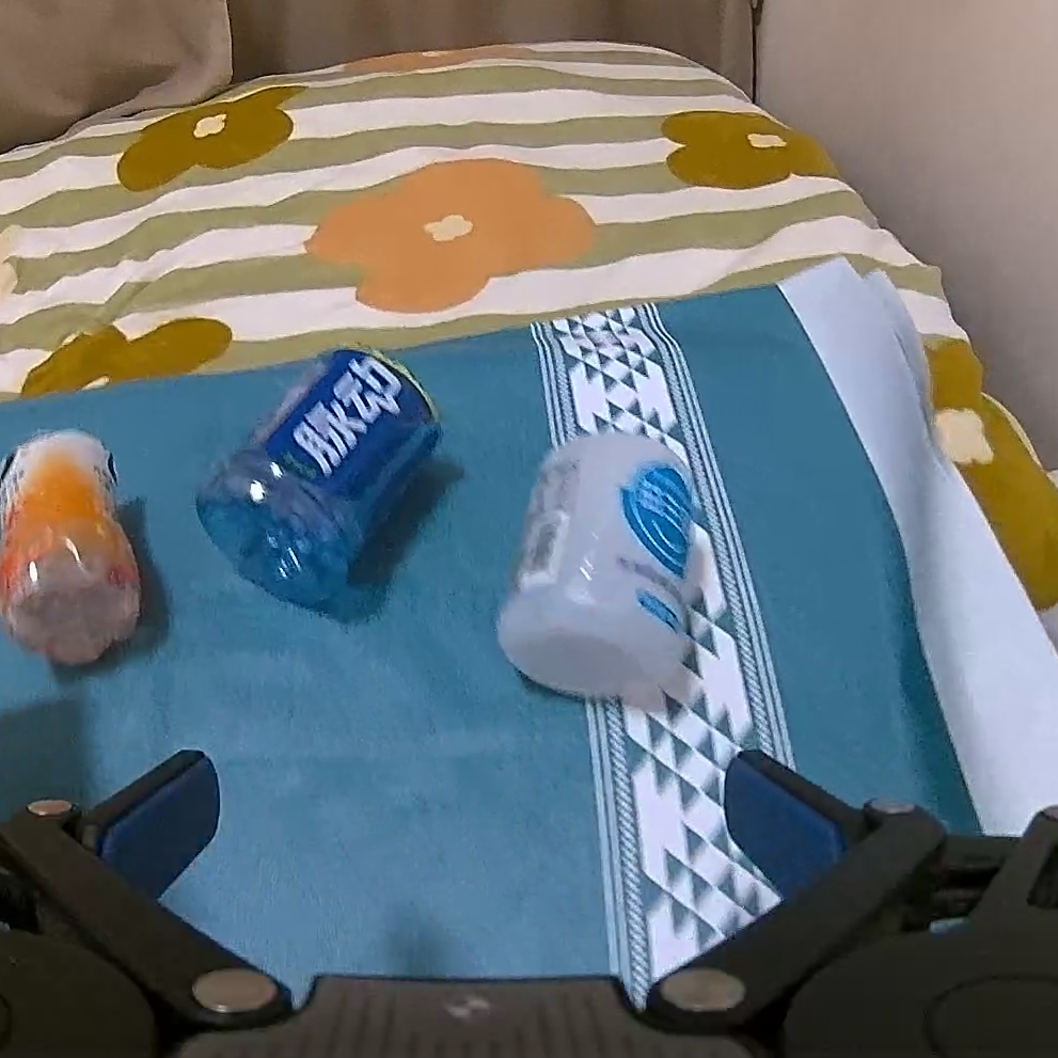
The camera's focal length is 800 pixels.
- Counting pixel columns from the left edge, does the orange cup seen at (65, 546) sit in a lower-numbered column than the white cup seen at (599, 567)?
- Yes.
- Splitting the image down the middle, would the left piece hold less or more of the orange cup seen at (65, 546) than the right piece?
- More.
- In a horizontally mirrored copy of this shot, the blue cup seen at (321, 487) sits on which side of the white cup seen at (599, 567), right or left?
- Right.
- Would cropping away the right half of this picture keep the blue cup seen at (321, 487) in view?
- Yes.
